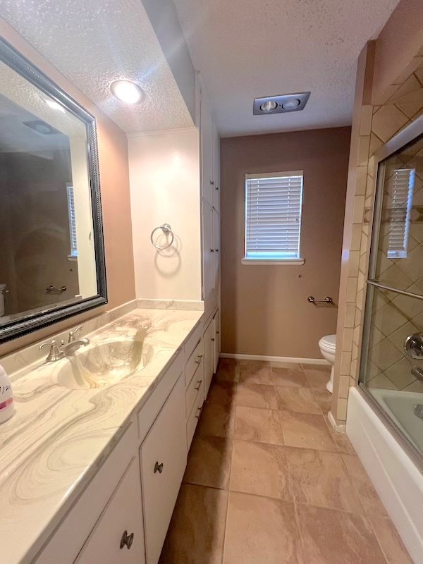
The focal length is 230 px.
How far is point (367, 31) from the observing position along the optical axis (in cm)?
123

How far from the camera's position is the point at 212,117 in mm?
1963

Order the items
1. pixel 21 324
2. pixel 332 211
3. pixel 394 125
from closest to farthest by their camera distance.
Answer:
pixel 21 324 → pixel 394 125 → pixel 332 211

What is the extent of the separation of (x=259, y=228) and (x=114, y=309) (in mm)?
1675

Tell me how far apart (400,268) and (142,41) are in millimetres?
1813

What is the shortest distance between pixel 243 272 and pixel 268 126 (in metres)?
1.40

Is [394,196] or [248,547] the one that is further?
[394,196]

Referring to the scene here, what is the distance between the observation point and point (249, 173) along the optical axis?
2.37 m

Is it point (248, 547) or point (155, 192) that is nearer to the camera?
point (248, 547)

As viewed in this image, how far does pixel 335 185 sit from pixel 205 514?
264 centimetres

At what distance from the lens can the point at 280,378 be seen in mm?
2287

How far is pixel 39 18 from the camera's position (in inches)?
31.5

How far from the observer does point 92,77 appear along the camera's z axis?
1.08 m

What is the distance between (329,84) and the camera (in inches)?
63.1

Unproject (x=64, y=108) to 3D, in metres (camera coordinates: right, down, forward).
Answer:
(-0.70, -0.82, 1.10)

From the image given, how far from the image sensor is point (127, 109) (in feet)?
4.39

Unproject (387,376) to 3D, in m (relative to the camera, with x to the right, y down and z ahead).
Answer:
(1.17, 0.63, 1.55)

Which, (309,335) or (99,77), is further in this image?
(309,335)

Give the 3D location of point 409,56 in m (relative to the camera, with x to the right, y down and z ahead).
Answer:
(0.87, -0.99, 1.02)

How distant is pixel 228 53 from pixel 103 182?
3.43 feet

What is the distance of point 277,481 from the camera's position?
130 centimetres

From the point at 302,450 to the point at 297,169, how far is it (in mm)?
2338

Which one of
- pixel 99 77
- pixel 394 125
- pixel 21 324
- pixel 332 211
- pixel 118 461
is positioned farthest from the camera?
pixel 332 211
